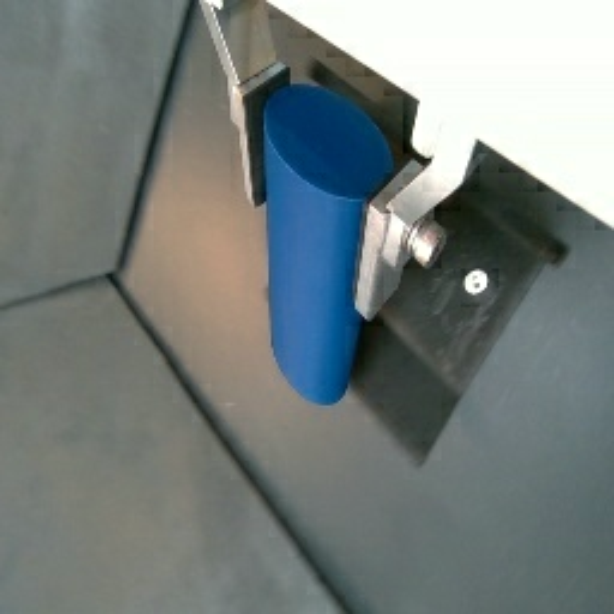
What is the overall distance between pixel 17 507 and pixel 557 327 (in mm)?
395

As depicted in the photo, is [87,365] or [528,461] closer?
[528,461]

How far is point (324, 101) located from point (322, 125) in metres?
0.011

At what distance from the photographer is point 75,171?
33.0 centimetres

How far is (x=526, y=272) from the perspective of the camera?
19.2cm

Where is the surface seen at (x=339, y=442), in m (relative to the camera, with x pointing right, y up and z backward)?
(0.028, -0.072, -0.266)

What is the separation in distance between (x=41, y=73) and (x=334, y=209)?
1.004 ft

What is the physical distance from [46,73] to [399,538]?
376 millimetres

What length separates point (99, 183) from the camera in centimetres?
33.6

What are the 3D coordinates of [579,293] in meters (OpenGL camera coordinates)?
(0.141, 0.005, -0.188)

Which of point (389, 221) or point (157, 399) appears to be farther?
point (157, 399)

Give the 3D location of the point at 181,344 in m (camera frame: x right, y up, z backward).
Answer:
(-0.108, -0.025, -0.340)

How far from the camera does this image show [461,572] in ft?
0.754

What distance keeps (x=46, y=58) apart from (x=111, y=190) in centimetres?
8.7

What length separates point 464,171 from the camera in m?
0.090

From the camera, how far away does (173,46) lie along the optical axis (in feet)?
0.990

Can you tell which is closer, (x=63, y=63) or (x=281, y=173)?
(x=281, y=173)

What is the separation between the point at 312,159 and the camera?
12.2 cm

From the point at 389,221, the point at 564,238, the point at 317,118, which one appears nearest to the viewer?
the point at 389,221

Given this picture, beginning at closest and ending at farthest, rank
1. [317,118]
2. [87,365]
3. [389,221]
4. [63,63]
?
[389,221], [317,118], [63,63], [87,365]

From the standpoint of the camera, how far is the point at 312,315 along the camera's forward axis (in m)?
0.151

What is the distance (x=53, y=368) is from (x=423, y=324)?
32.8 cm

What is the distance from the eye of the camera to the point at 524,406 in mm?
204
